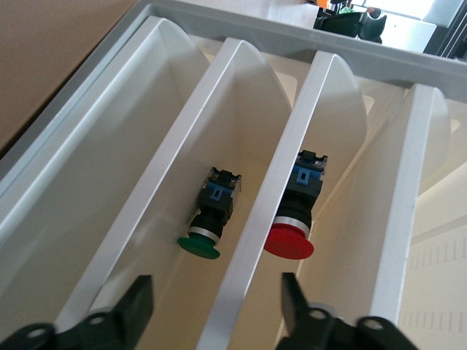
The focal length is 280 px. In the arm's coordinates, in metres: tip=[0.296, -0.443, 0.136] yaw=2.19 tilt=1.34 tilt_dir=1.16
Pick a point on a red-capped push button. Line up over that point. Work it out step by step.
Red-capped push button: at (295, 218)
Going straight down, the gripper lands at: (143, 250)
Error right in the image: about 0.063 m
Error up in the image: about -0.015 m (measured parallel to the ground, though from here the point appears above the landing spot)
Image right, in the arm's axes = (cos(yaw), sin(yaw)) = (cos(2.19), sin(2.19)) = (-0.580, 0.814)
Image up, in the arm's axes = (-sin(yaw), cos(yaw)) = (-0.814, -0.580)
Move = error right * image right + error up * image up = 0.063 * (-0.580, 0.814) + (-0.015) * (-0.814, -0.580) = (-0.024, 0.060) m
New position = tip + move = (0.296, -0.443) + (-0.024, 0.060) = (0.272, -0.383) m
Length of the move = sqrt((-0.024)^2 + 0.060^2) = 0.065 m
Already lined up (within 0.02 m)? 0.065 >= 0.02, so no
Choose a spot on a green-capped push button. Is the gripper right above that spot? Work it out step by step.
Green-capped push button: at (208, 216)
Going straight down, the gripper lands at: (143, 250)
Error right in the image: about 0.052 m
Error up in the image: about -0.056 m (measured parallel to the ground, though from here the point appears above the landing spot)
Image right, in the arm's axes = (cos(yaw), sin(yaw)) = (cos(2.19), sin(2.19)) = (-0.580, 0.814)
Image up, in the arm's axes = (-sin(yaw), cos(yaw)) = (-0.814, -0.580)
Move = error right * image right + error up * image up = 0.052 * (-0.580, 0.814) + (-0.056) * (-0.814, -0.580) = (0.015, 0.075) m
New position = tip + move = (0.296, -0.443) + (0.015, 0.075) = (0.311, -0.368) m
Length of the move = sqrt(0.015^2 + 0.075^2) = 0.076 m
Lined up (within 0.02 m)? 0.076 >= 0.02, so no
